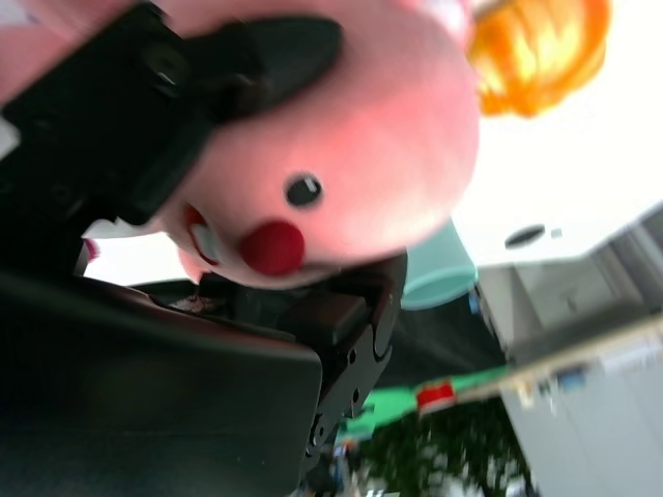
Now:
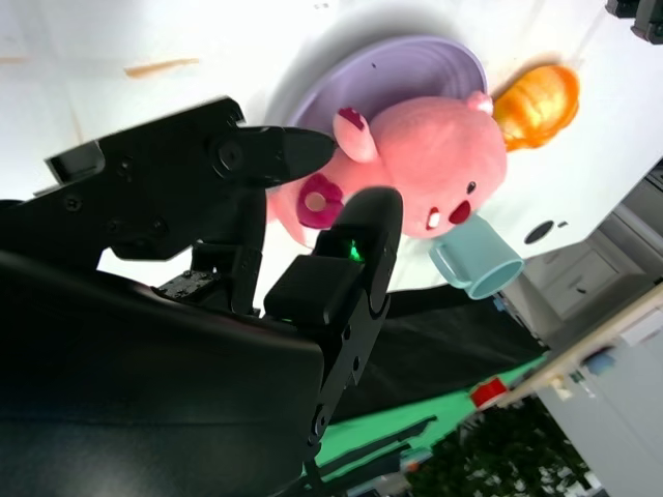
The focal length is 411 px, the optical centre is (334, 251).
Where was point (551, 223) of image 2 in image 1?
[541, 228]
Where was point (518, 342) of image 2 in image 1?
[481, 348]
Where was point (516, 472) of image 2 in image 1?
[465, 456]
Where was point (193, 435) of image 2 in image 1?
on the gripper
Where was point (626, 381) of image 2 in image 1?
[592, 403]
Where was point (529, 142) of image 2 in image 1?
[517, 105]
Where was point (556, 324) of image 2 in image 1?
[536, 332]
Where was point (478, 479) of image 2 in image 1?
[426, 457]
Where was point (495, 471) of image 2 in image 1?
[445, 451]
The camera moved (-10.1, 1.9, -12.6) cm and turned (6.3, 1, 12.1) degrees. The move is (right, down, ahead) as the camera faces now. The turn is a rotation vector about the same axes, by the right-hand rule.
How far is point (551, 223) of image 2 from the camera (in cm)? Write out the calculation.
Match in image 1: (541, 228)
Lens distortion: small
Without the rotation = (541, 228) rotated by (-6.3, -1, -12.1) degrees = (526, 231)
Shift in x = 526 - 551 = -25 px
Pixels from centre = 526 - 334 = 192 px
Depth = (focal length * move right - pixels from centre * move ahead) / shift = (411 * (-10.1) - 192 * (-12.6)) / (-25) = (-4151.1 - (-2419.2)) / (-25) = -1731.9 / (-25) = 69.3 cm
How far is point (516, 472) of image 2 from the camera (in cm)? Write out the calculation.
Match in image 1: (465, 456)
Lens distortion: small
Without the rotation = (465, 456) rotated by (-6.3, -1, -12.1) degrees = (512, 480)
Shift in y = 480 - 472 = 8 px, too small to triangulate
Estimated depth ~ 421.0 cm
